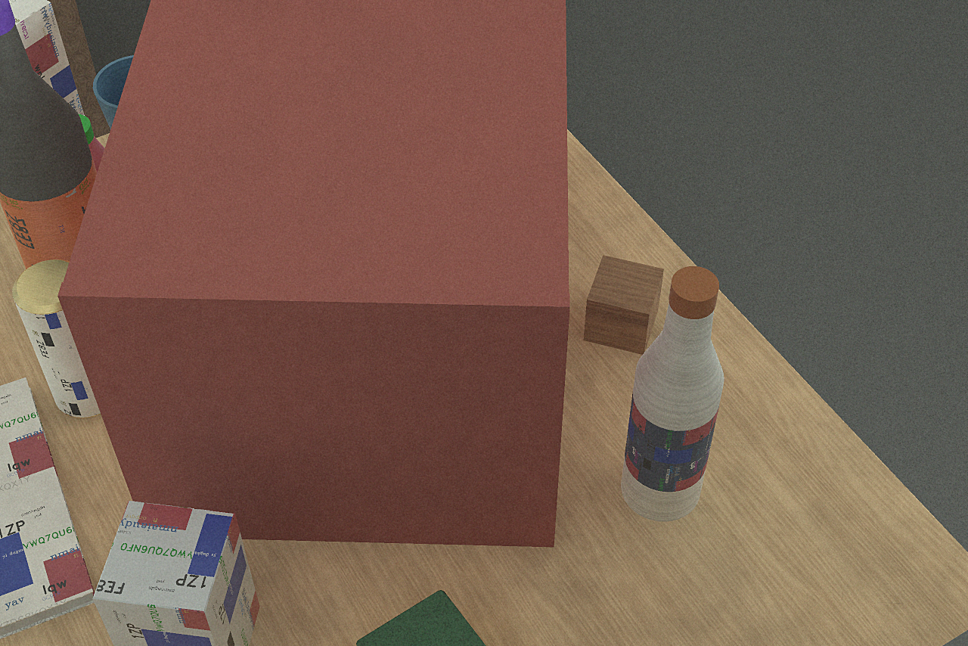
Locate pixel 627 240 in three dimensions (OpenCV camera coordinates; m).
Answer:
(0.126, -0.072, 1.200)

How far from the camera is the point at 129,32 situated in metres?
2.722

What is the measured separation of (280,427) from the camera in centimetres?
89.6

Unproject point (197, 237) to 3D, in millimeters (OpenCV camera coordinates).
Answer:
(-175, -52, 833)

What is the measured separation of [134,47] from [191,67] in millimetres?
1857

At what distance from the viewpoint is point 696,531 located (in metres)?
1.008

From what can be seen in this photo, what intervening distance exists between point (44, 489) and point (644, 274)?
0.494 meters

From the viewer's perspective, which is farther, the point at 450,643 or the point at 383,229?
the point at 450,643

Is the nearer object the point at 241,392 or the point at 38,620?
the point at 241,392

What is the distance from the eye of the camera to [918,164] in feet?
8.083

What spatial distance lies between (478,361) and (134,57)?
0.335 m

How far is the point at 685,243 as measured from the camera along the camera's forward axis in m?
2.338

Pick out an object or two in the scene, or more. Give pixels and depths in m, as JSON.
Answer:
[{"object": "block", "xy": [622, 304], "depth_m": 1.084}]

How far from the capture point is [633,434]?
962 millimetres

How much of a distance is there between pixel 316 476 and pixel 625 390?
0.280 metres

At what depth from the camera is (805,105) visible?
8.430 ft

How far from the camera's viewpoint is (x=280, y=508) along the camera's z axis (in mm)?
972

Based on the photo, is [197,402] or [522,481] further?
[522,481]
